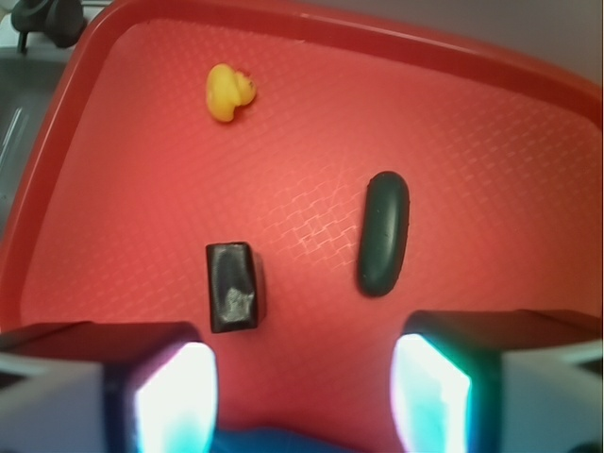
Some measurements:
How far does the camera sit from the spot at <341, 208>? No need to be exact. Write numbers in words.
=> Two hundred seven millimetres.
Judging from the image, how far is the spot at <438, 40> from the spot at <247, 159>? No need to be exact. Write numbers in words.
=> One hundred fifty-three millimetres.
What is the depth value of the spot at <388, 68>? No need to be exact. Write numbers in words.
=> Two hundred seventeen millimetres.
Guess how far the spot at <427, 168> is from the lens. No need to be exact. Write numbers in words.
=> Two hundred six millimetres.
